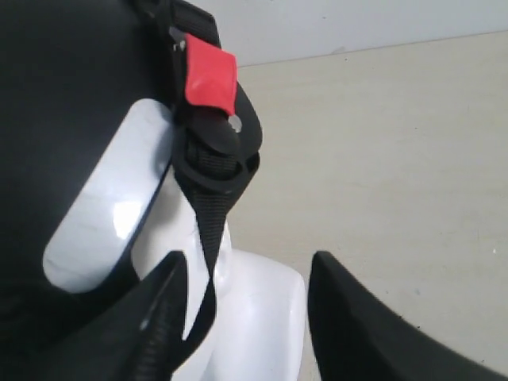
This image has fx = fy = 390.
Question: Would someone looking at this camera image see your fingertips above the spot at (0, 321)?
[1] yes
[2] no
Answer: [1]

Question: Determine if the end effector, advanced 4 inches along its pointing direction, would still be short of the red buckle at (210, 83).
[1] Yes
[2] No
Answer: [2]

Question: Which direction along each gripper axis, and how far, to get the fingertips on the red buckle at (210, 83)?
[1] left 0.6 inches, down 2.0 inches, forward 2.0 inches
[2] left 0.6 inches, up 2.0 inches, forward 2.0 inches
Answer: [2]

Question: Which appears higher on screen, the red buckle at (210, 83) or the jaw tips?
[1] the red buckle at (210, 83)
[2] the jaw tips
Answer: [1]

